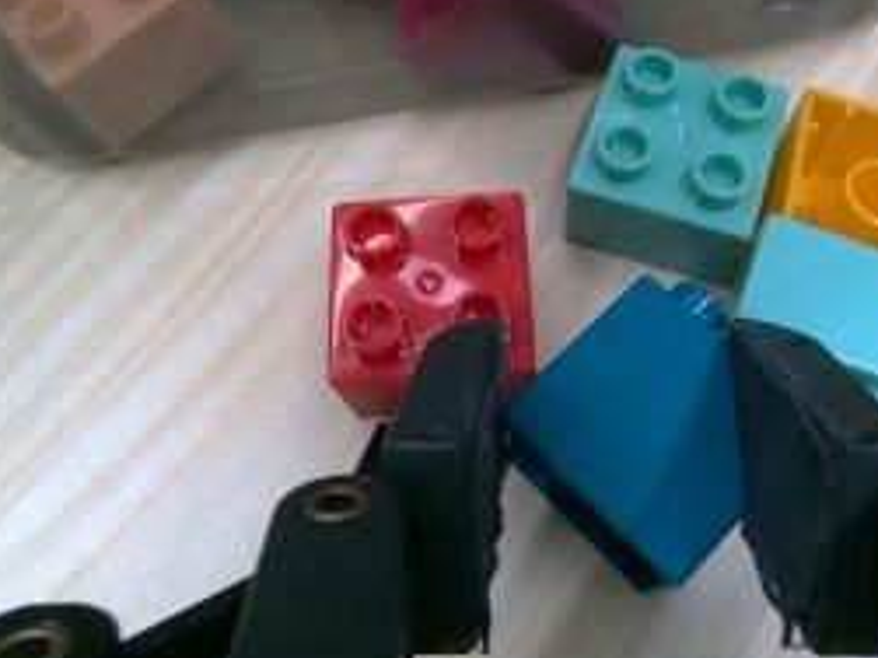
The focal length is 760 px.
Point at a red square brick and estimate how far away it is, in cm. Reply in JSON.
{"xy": [414, 285], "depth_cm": 12.1}
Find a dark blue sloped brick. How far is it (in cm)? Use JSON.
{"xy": [634, 435], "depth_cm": 9.4}
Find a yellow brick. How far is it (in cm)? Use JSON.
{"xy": [876, 180], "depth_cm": 12.7}
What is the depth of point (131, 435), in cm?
13.1
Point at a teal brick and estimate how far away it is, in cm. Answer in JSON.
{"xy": [676, 162], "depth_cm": 12.9}
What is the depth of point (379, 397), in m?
0.121
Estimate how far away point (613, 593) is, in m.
0.122
